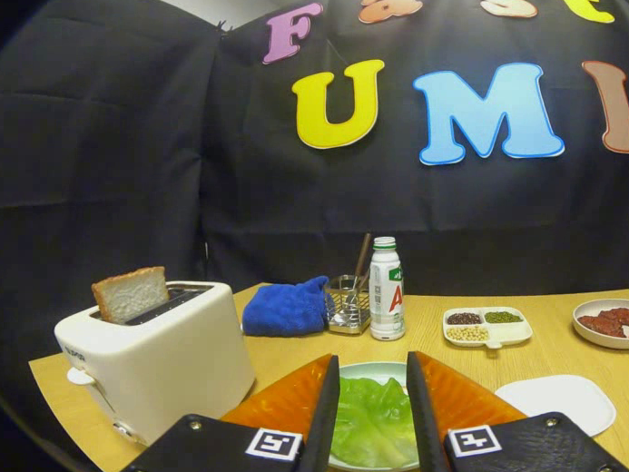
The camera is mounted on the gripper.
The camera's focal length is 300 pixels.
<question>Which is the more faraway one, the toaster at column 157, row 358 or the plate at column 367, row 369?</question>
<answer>the plate</answer>
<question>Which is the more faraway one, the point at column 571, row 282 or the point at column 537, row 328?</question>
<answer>the point at column 571, row 282</answer>
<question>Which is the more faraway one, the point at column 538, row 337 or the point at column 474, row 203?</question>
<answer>the point at column 474, row 203</answer>
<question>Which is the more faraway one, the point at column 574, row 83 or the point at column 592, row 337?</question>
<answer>the point at column 574, row 83</answer>
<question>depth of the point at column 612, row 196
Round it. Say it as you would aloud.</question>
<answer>forty-three centimetres</answer>
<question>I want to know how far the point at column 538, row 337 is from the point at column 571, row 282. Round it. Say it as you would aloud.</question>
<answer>twenty-nine centimetres</answer>
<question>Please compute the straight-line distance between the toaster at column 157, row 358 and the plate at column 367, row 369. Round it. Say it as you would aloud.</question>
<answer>twenty-eight centimetres</answer>
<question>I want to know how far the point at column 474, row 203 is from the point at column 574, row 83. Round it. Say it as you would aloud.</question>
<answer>forty-eight centimetres</answer>
